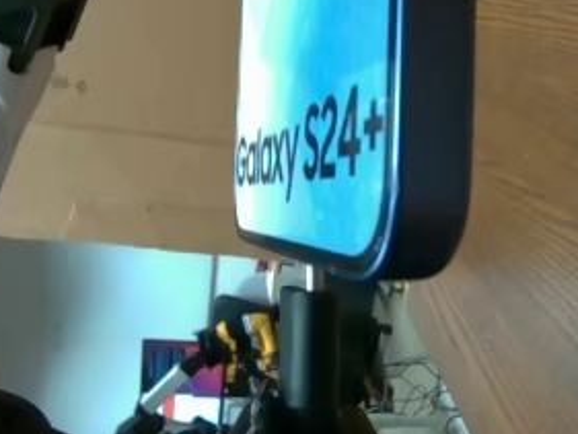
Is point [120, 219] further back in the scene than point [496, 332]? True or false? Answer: True
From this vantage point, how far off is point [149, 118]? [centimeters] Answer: Roughly 75.1 cm
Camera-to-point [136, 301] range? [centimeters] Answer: Roughly 358.6 cm
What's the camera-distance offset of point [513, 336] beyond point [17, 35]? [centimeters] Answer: Roughly 34.3 cm
